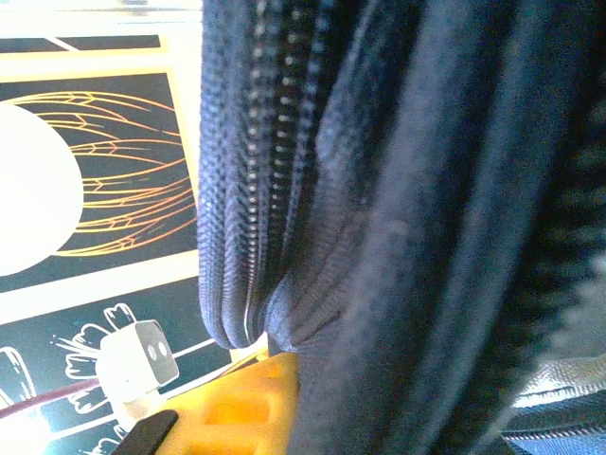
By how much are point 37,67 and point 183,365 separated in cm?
51.3

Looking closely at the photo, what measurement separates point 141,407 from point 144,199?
44.5 centimetres

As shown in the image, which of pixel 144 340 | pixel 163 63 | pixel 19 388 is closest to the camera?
pixel 144 340

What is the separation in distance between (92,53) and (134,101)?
0.317 ft

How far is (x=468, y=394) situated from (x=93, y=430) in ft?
2.144

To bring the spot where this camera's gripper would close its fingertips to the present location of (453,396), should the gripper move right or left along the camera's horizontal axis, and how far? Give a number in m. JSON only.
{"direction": "right", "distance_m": 0.021}

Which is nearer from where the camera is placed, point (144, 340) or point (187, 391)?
point (144, 340)

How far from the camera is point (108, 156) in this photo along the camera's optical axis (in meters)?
0.591

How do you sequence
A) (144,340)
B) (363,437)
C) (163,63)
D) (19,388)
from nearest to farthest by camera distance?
(363,437) → (144,340) → (19,388) → (163,63)

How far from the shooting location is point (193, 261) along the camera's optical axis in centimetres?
61.9

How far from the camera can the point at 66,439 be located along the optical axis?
0.537m

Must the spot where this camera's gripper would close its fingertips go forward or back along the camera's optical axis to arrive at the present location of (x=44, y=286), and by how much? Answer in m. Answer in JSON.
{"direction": "forward", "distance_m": 0.454}

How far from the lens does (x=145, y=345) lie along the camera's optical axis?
228mm

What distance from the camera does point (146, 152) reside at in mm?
610

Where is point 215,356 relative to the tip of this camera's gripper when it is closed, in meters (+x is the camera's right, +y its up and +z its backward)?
(-0.146, -0.172, -0.523)

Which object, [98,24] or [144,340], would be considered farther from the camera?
[98,24]

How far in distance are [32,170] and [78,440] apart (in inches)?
15.91

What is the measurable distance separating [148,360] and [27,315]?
0.441 meters

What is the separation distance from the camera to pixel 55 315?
21.56 inches

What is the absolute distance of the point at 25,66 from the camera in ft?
1.839

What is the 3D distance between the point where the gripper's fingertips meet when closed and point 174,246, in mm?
559

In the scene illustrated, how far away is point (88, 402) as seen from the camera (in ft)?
1.804

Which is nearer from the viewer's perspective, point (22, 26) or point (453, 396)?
point (453, 396)

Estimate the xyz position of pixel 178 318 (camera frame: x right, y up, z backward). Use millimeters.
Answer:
(-201, -140, -603)

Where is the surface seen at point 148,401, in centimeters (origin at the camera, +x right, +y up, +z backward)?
(-9.3, -10.2, -22.2)

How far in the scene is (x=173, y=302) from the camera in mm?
603

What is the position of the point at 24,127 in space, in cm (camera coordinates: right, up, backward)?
(-41.8, 15.6, -55.5)
